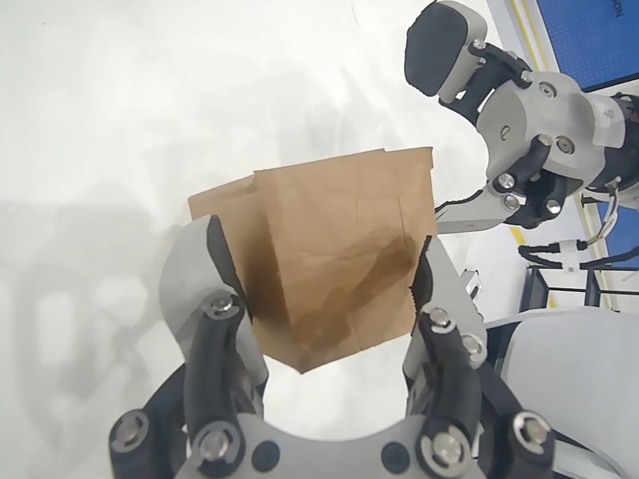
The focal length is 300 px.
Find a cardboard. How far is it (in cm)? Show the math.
Pixel: (327, 239)
Edges: (304, 164), (372, 346)
Span in the image = √((372 - 304)² + (346 - 164)²) = 194 px
Actual span ≈ 8.0 cm
Distance = focal length × actual span / span in the image = 300 × 8.0 / 194 = 12.4 cm
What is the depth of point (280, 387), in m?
0.205
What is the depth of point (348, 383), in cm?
24.9
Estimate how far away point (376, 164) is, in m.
0.121
